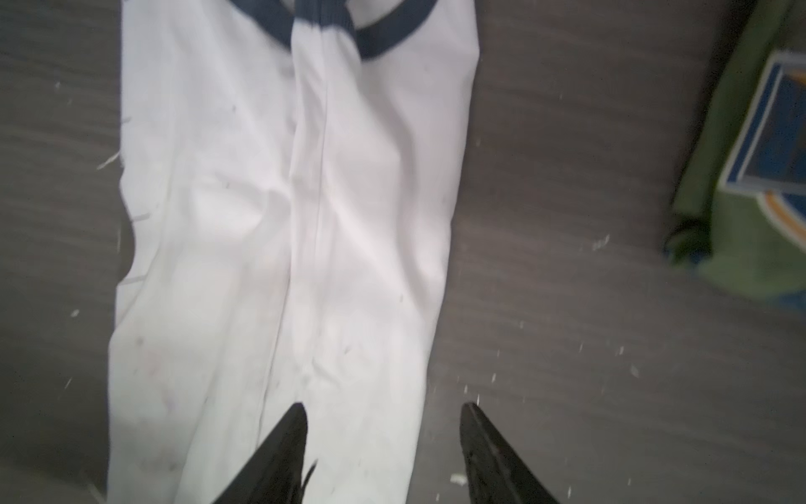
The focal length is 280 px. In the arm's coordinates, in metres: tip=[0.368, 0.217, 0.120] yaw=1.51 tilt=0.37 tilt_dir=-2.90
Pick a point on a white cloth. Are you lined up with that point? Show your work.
White cloth: pixel (292, 156)
Where the gripper would land: (403, 312)
Error right in the picture: about -0.073 m
Error up in the picture: about 0.099 m
Picture right, in the arm's axes = (cos(yaw), sin(yaw)) = (cos(1.51), sin(1.51)) = (0.061, 0.998)
Picture up, in the arm's axes = (-sin(yaw), cos(yaw)) = (-0.998, 0.061)
Move = error right * picture right + error up * picture up = -0.073 * (0.061, 0.998) + 0.099 * (-0.998, 0.061) = (-0.103, -0.067) m
Target = tip + move = (0.368, 0.217) + (-0.103, -0.067) = (0.265, 0.150) m
Distance to move = sqrt((-0.103)^2 + (-0.067)^2) = 0.123 m
Lined up (within 0.02 m)? 0.123 >= 0.02, so no
